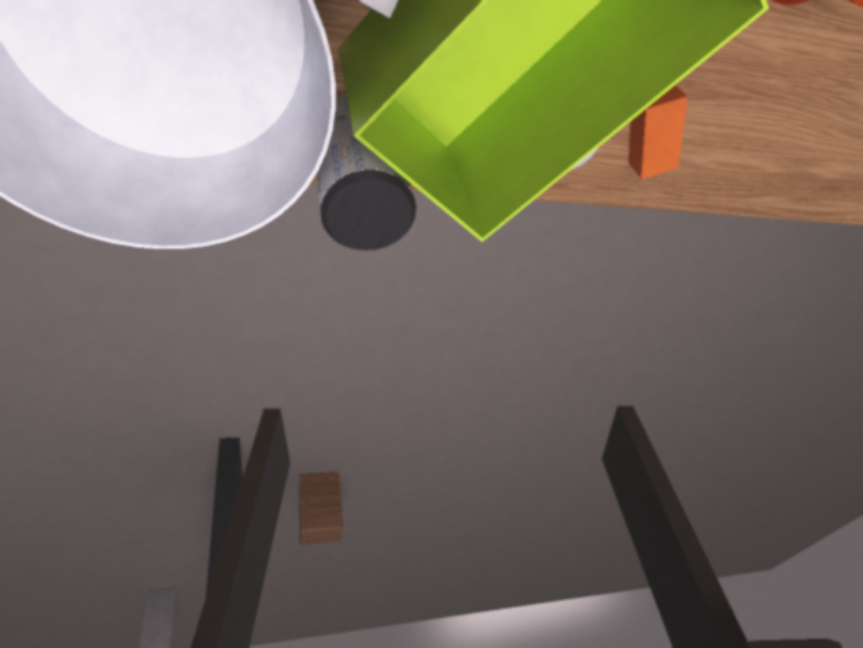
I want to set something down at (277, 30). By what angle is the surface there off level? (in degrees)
0
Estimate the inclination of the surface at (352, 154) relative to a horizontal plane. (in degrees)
90
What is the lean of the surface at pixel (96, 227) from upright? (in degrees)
4
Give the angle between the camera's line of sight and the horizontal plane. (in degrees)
42
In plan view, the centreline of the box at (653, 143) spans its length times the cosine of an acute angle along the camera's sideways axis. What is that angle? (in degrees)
77
